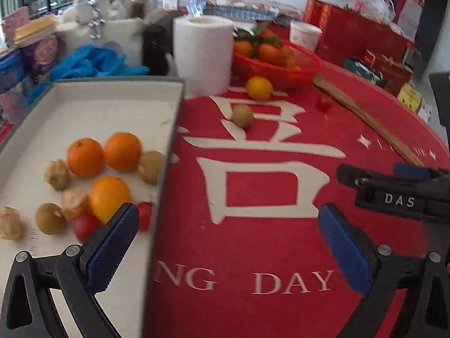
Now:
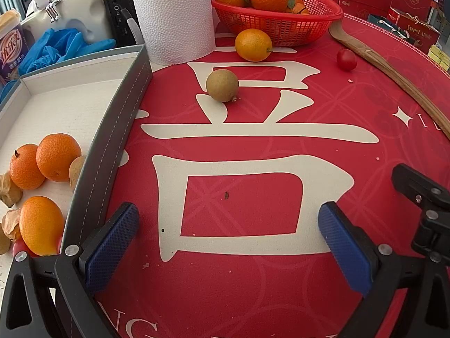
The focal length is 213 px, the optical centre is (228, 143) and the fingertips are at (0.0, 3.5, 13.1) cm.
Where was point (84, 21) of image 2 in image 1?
[122, 45]
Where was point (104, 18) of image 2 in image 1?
[141, 47]
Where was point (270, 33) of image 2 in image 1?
[271, 80]
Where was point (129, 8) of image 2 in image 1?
[166, 44]
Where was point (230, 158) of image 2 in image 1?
[251, 161]
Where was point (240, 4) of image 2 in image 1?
[250, 56]
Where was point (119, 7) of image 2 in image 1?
[157, 41]
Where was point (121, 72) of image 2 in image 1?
[163, 96]
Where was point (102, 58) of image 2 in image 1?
[145, 82]
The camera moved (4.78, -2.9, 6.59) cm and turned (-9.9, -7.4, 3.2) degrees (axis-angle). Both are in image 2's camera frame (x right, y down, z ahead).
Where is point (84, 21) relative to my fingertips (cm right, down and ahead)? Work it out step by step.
Match in image 1: (122, 45)
Lens distortion: too large to triangulate
Estimated depth ~ 18.8 cm
Right of the camera ~ -17.9 cm
Down from the camera ~ -15.3 cm
Offset = (right, down, depth) - fingertips = (-17.9, -15.3, 18.8) - (0.0, 3.5, 13.1) = (-17.9, -18.8, 5.7) cm
Between the fingers? no
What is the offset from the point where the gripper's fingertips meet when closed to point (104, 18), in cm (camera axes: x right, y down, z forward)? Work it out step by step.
Match in image 1: (141, 47)
Lens distortion: too large to triangulate
Estimated depth ~ 19.5 cm
Right of the camera ~ -15.1 cm
Down from the camera ~ -15.3 cm
Offset = (right, down, depth) - fingertips = (-15.1, -15.3, 19.5) - (0.0, 3.5, 13.1) = (-15.1, -18.8, 6.4) cm
Between the fingers? no
